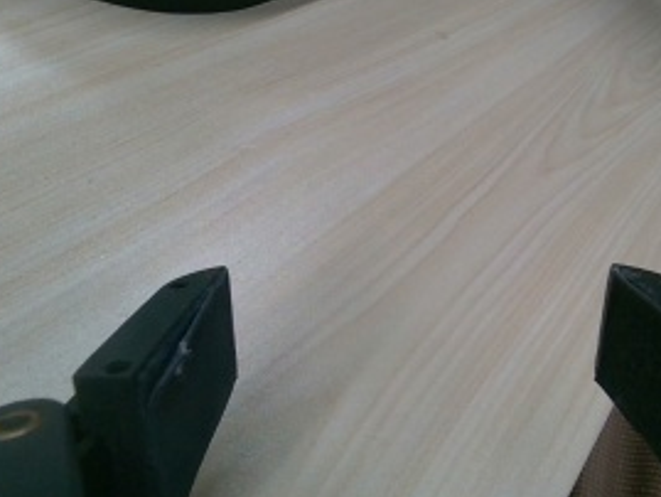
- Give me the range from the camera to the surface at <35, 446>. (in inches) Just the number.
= 2.4
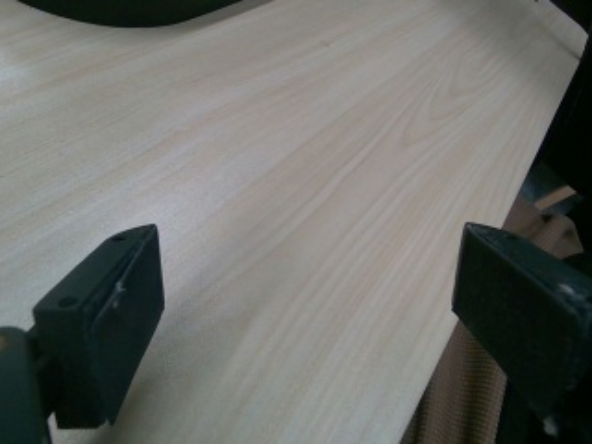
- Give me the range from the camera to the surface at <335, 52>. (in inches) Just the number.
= 9.9
